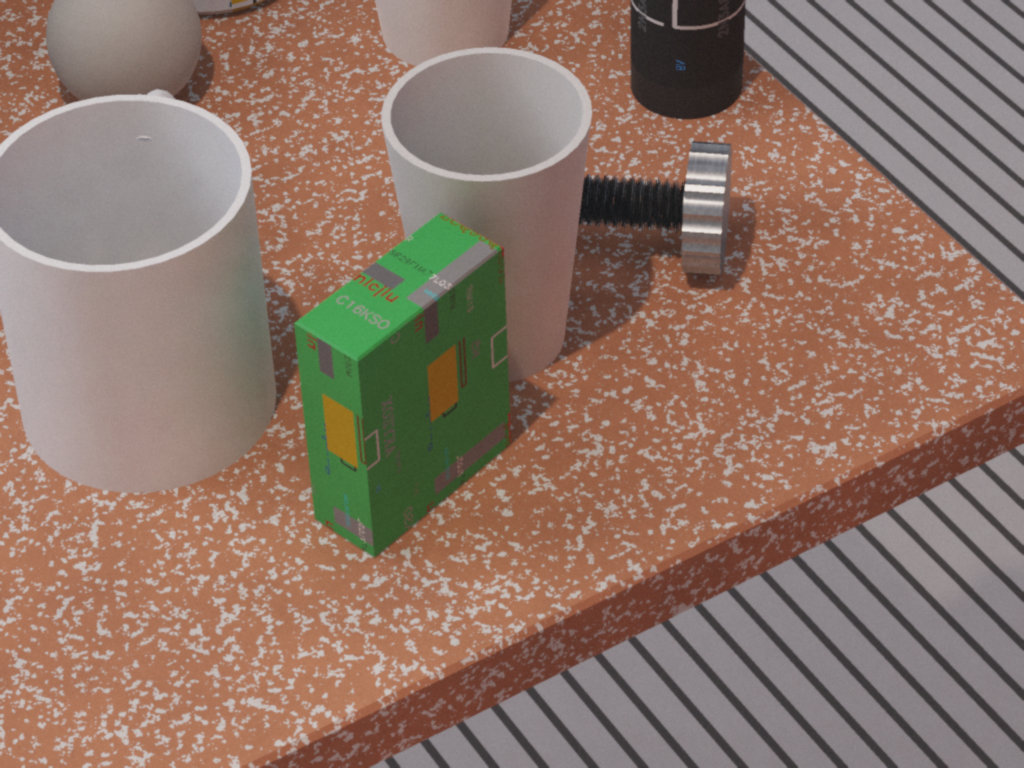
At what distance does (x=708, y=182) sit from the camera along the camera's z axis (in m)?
1.074

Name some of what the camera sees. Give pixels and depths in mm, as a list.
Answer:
- mug (143,331): 982 mm
- box (405,382): 972 mm

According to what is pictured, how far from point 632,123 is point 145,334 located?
263 mm

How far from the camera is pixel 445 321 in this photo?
0.974 m

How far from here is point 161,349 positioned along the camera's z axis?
38.95 inches

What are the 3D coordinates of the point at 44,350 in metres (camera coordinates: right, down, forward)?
(-0.155, -0.011, 0.996)

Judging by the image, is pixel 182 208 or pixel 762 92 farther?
pixel 762 92

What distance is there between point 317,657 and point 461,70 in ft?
0.693

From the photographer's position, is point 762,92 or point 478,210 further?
point 762,92

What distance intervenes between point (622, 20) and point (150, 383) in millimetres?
309

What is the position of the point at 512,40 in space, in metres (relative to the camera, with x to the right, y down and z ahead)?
(0.000, -0.138, 1.208)

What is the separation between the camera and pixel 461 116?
1.050 metres

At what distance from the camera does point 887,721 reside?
2.032 m

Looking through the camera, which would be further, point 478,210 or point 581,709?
point 581,709

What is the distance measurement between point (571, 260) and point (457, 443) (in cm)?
8.0

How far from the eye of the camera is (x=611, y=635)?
1.010m

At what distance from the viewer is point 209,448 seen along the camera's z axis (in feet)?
3.376

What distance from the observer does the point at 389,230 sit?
3.698 feet
